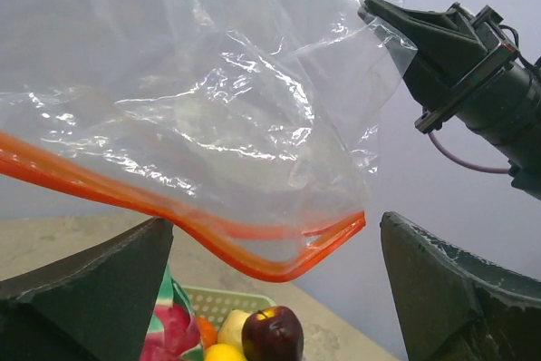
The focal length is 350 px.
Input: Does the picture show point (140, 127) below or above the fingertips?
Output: above
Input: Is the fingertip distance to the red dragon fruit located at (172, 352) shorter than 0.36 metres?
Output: yes
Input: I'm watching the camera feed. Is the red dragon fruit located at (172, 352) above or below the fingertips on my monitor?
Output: below
